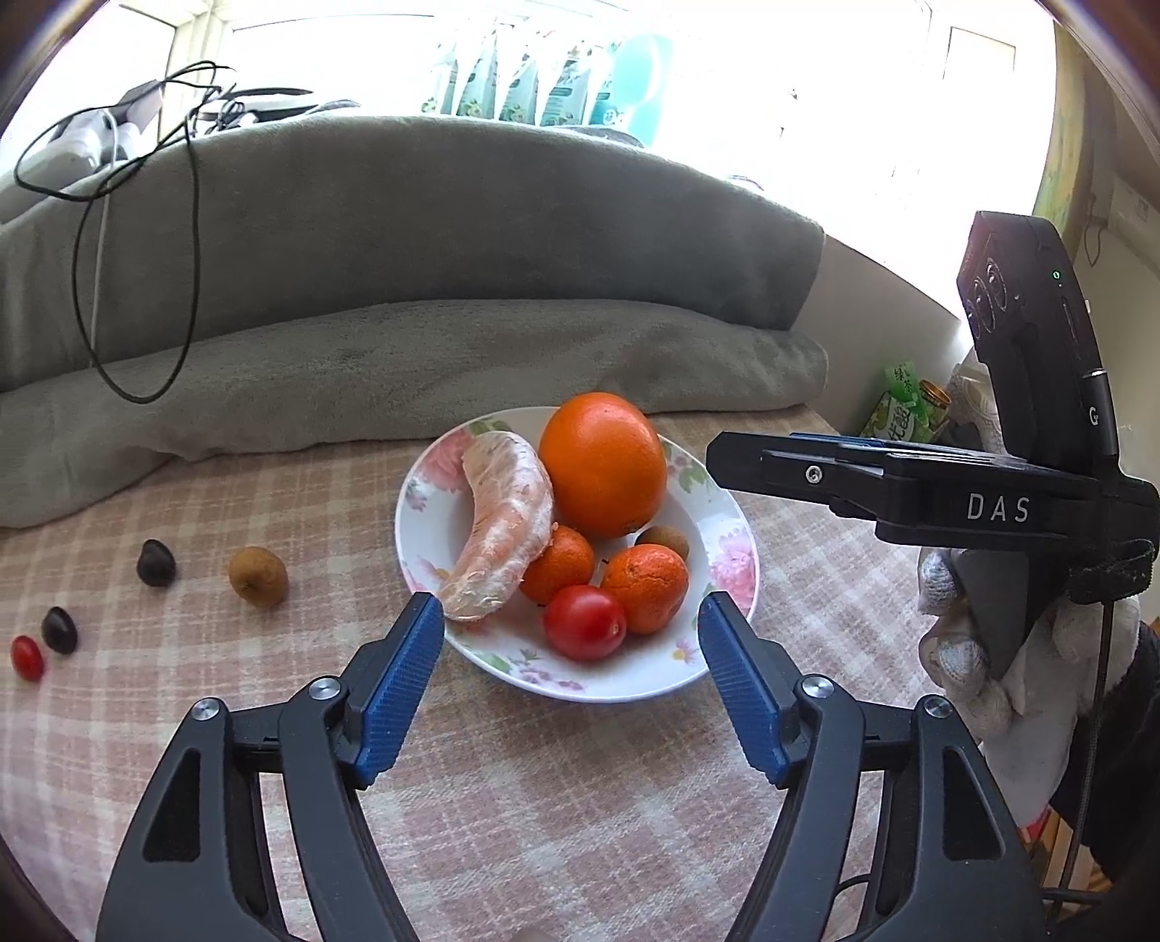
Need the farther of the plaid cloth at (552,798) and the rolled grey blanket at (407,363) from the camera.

the rolled grey blanket

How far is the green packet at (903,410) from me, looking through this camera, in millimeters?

584 mm

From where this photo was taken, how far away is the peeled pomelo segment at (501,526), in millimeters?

165 mm

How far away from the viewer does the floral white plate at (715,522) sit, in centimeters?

23.8 cm

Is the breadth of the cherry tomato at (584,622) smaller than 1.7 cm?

no

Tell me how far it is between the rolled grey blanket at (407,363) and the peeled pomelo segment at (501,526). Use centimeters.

13.9 cm

